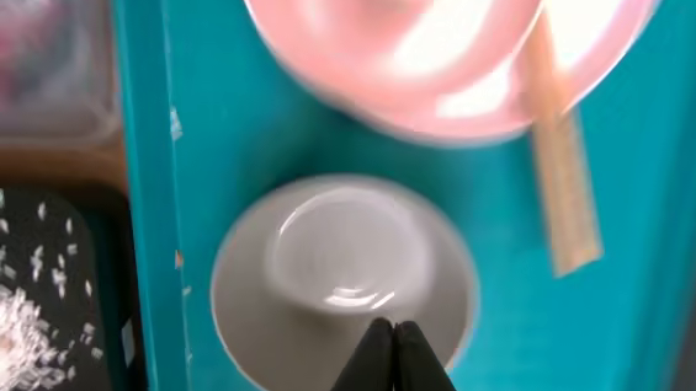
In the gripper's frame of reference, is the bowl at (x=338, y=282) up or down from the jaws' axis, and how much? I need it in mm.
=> down: 69 mm
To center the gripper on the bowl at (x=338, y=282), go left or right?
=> left
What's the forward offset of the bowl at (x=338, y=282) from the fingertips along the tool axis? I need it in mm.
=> 109 mm
